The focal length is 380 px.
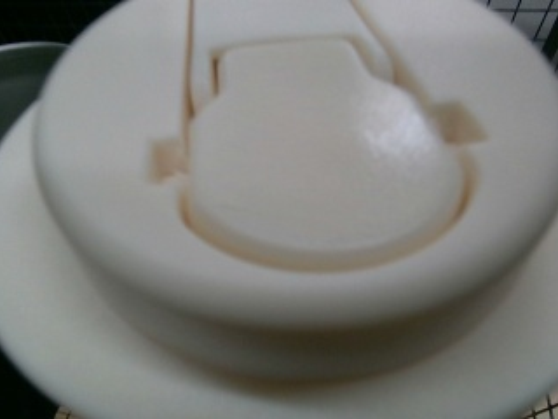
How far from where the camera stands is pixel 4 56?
15.4cm

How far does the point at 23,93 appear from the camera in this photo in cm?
16.3

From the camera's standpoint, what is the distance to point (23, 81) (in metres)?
0.160

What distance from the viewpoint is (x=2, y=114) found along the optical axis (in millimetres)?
164
